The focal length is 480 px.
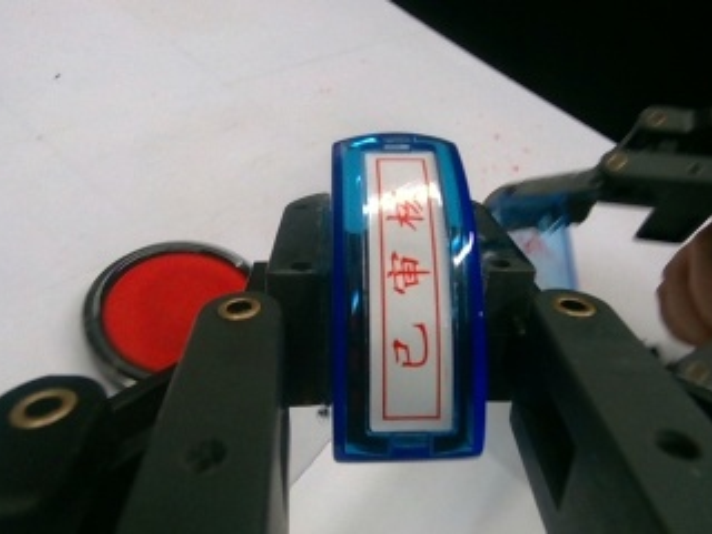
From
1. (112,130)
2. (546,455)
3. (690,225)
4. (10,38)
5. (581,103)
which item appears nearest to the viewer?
(546,455)

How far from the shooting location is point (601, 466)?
5.5 centimetres

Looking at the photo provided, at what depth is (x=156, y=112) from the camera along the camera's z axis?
0.884ft

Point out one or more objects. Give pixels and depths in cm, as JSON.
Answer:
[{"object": "blue stamp", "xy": [406, 297], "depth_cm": 8.1}]

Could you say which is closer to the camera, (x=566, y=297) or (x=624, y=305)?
(x=566, y=297)

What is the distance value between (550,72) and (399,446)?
0.596m

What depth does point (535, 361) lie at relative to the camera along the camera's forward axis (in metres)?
0.078

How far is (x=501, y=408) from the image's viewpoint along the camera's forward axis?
0.213 metres

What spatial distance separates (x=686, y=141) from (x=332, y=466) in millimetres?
165

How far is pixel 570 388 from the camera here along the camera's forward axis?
0.064 m

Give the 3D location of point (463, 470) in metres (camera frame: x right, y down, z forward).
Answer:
(0.042, 0.079, 0.188)

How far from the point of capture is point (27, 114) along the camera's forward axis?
23.6cm

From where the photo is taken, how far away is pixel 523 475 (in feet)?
0.637

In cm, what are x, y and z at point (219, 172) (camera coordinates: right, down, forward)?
(-7.2, -5.0, 25.4)

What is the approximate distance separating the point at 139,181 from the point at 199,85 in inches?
3.85

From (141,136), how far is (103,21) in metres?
0.120

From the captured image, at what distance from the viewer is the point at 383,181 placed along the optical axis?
0.294ft

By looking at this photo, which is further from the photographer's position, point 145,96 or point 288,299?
point 145,96
